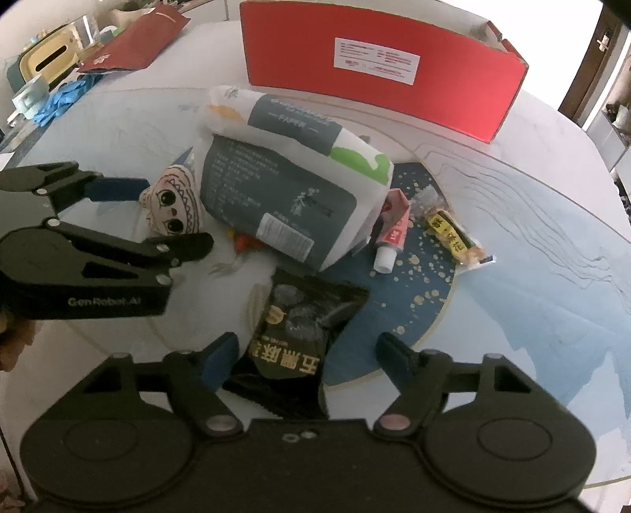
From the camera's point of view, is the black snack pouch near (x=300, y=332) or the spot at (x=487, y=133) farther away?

The spot at (x=487, y=133), by depth.

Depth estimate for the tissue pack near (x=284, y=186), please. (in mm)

The tissue pack near (x=284, y=186) sits about 152 millimetres away.

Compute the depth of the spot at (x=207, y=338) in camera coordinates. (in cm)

Around 16 centimetres.

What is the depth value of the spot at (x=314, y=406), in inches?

That's 5 inches.

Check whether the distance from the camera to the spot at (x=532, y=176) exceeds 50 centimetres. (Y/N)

N.

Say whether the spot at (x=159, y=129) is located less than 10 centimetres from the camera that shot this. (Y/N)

N.

